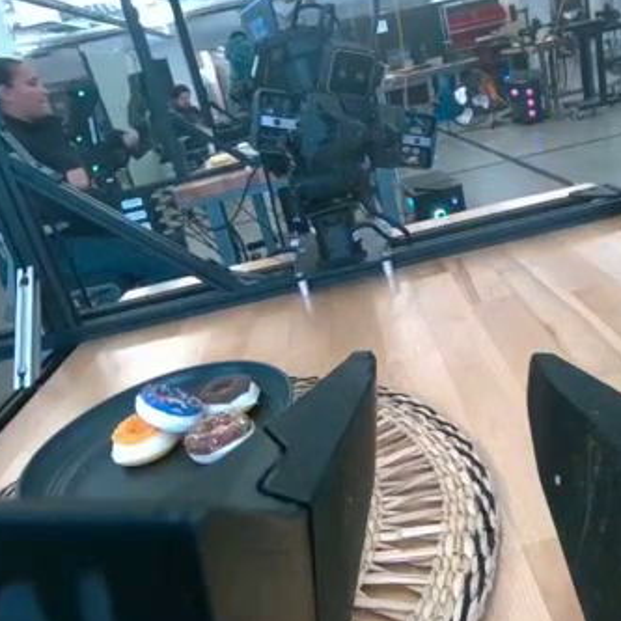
If I'm looking through this camera, how far away is the round dark plate at column 73, row 470? Round it. Reply in plain English.
=> 44 cm from the camera.
Identify whether the end effector should move up or down in the wrist image to point at the round dark plate at column 73, row 470. Reply in plain English.
=> Shift down, then it points at the round dark plate at column 73, row 470.
How far should the hand move laterally to line up with the dark chocolate donut at column 222, row 388? Round it. Reply in plain English.
=> Just about 14 cm to the left.
Advance the TCP 16 cm along its approach direction: would it remain short of the dark chocolate donut at column 222, row 388? Yes or no?
=> yes
Relative to my gripper, is the round dark plate at column 73, row 470 on the left or the right? Reply in plain English.
=> Pretty sure it's left.
